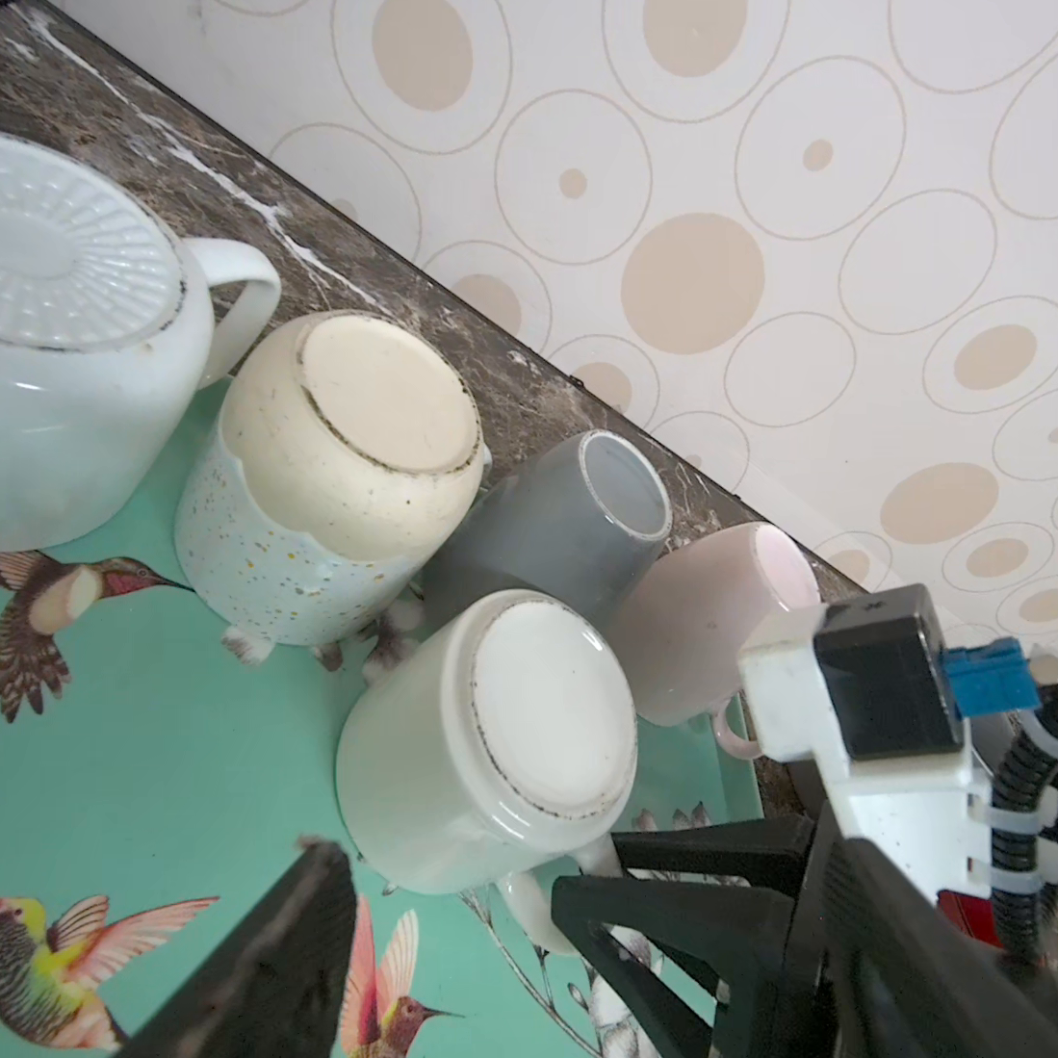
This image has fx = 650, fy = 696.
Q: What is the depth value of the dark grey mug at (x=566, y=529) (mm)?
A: Roughly 253 mm
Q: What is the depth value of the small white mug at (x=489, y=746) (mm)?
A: Roughly 190 mm
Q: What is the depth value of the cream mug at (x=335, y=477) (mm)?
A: Roughly 195 mm
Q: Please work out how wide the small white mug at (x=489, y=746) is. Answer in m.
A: Roughly 0.096 m
